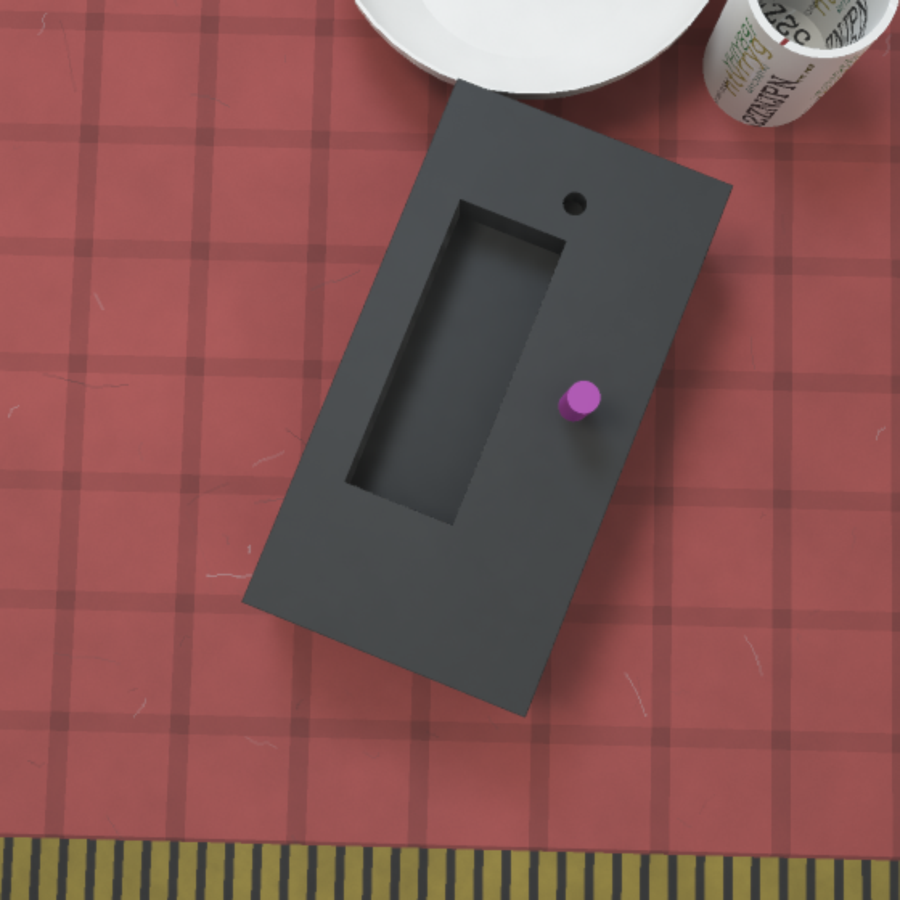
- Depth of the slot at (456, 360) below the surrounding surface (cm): 1.9
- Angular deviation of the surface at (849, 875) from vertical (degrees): 90
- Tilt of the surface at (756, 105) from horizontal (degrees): 88
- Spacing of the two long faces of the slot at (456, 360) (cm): 4.0
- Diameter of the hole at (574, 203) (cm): 0.8
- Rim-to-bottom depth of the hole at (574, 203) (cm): 1.0
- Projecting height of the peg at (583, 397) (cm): 2.7
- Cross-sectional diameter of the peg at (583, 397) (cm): 1.0
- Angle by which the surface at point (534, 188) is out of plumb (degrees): 90
